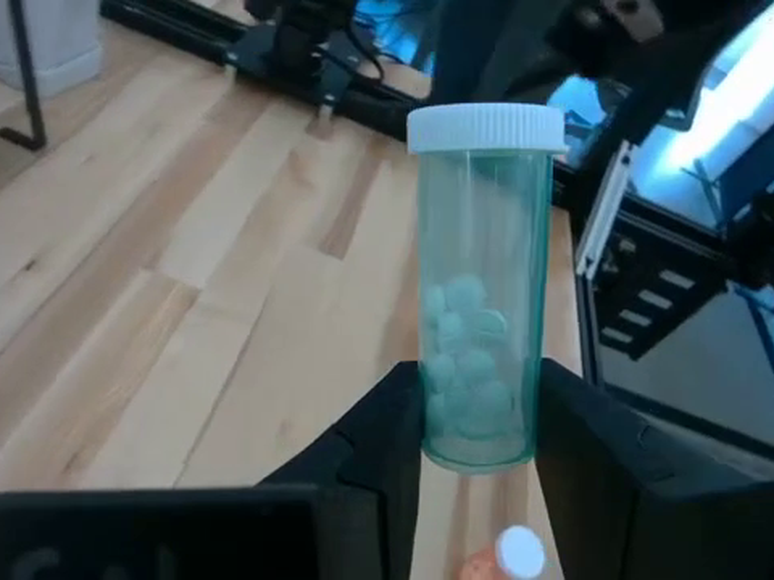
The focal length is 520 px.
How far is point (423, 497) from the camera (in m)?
0.340
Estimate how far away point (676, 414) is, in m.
1.718
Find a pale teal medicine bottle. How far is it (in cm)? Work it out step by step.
Pixel: (487, 145)
Endpoints: (486, 103), (486, 472)
Span in the image = 472 - 103 = 369 px
Real span ≈ 6.1 cm
Depth = focal length · real span / span in the image = 520 · 6.1 / 369 = 8.6 cm
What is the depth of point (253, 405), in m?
0.339
